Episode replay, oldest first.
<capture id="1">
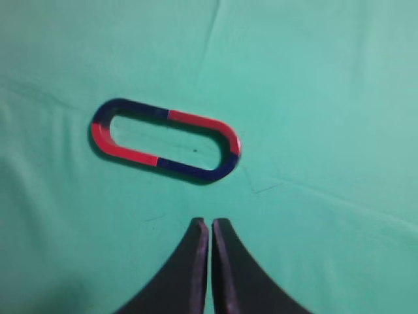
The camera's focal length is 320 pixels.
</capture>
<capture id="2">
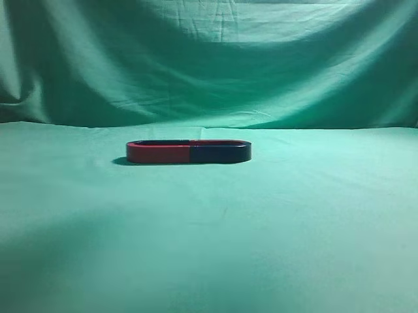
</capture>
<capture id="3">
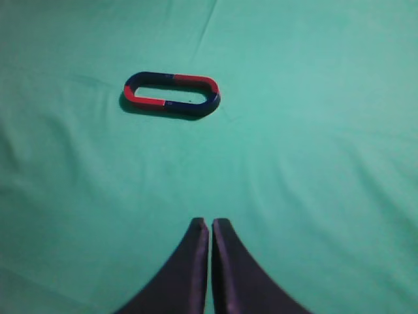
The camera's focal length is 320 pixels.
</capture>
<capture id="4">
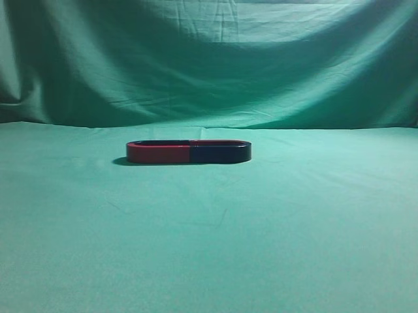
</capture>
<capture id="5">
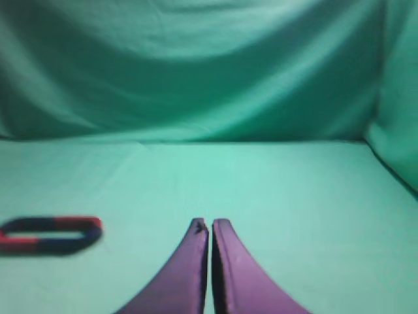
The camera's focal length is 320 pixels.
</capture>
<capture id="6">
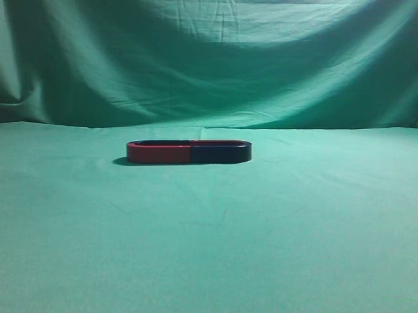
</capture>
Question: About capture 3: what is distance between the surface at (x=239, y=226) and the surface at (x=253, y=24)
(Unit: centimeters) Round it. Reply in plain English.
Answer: Somewhere around 35 cm.

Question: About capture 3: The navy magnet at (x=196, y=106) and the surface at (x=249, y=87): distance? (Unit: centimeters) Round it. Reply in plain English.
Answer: The distance is about 9 cm.

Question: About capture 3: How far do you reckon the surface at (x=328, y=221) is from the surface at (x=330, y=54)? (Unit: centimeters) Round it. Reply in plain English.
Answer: Looks like 26 cm.

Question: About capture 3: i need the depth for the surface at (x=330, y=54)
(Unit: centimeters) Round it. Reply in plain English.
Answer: The surface at (x=330, y=54) sits about 51 cm away.

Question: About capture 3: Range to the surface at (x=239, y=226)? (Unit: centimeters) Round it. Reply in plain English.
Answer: 42 cm, roughly.

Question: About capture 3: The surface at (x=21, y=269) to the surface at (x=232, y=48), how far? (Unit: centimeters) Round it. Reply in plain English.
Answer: That's roughly 46 cm.

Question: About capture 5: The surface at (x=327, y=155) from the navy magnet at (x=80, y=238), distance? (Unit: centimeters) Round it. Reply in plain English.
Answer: Roughly 43 cm.

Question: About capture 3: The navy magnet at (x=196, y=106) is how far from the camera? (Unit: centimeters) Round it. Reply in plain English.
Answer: Its depth is about 50 cm.

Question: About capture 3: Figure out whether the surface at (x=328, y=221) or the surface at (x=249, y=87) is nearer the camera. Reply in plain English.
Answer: The nearer one is the surface at (x=328, y=221).

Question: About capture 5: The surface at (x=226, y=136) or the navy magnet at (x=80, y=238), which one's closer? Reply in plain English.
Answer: That would be the navy magnet at (x=80, y=238).

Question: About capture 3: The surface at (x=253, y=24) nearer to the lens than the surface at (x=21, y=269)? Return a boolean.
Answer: False

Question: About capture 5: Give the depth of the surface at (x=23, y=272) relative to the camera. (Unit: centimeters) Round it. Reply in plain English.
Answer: Maybe 37 cm.

